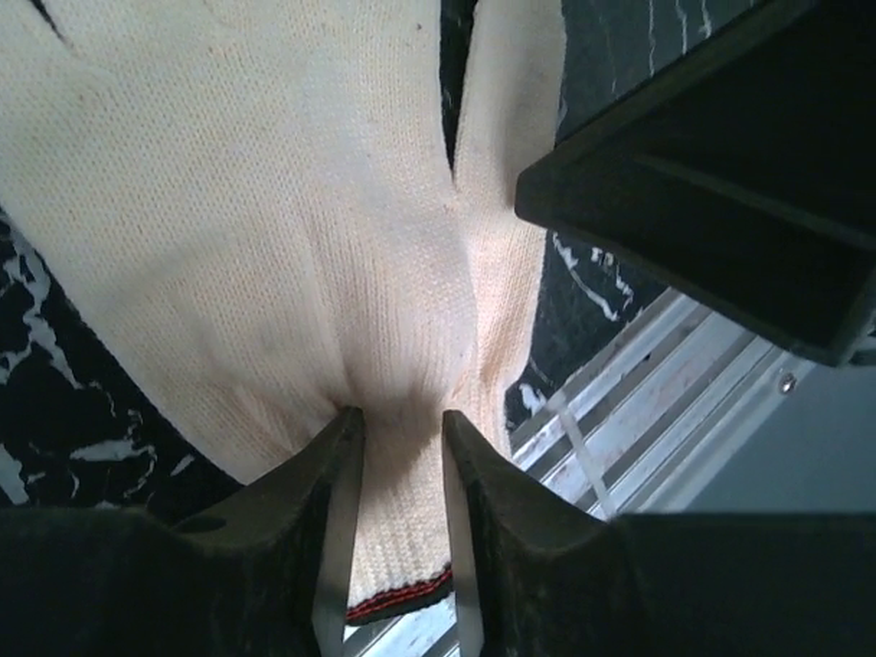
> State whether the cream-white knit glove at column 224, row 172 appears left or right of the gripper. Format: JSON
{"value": "left"}
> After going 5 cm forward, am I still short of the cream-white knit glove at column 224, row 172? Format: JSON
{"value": false}
